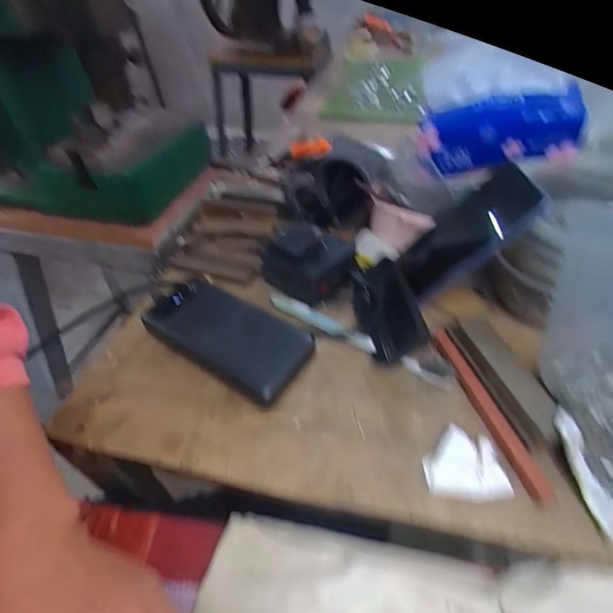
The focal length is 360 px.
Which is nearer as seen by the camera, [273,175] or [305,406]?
[305,406]

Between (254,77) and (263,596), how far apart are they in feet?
5.980

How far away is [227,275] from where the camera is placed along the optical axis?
1.328 feet

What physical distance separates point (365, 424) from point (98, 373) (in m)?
0.237

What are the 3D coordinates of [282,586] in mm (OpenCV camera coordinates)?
(-15, 179, 231)

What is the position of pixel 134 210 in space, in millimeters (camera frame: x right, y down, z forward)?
(-257, -143, 541)

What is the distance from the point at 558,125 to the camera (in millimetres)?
314

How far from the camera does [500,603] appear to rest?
0.711 feet

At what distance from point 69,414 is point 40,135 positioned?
446mm

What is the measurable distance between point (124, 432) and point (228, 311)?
130 mm

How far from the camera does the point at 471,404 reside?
0.285 m

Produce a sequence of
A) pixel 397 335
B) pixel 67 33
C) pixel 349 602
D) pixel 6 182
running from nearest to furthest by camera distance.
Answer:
pixel 349 602 < pixel 397 335 < pixel 67 33 < pixel 6 182

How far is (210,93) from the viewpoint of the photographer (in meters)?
1.879

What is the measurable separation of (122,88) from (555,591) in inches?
28.69

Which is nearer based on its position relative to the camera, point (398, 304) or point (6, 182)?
point (398, 304)

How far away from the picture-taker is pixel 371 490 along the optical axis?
0.246 meters

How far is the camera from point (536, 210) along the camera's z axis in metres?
0.268

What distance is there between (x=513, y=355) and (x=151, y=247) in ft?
1.561

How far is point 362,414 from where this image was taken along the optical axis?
0.941 ft

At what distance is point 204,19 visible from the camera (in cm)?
181.7

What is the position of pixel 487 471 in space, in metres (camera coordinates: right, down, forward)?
(0.125, 0.114, 0.251)

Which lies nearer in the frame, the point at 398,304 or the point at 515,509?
the point at 515,509

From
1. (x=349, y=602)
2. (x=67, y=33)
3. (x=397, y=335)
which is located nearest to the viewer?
(x=349, y=602)
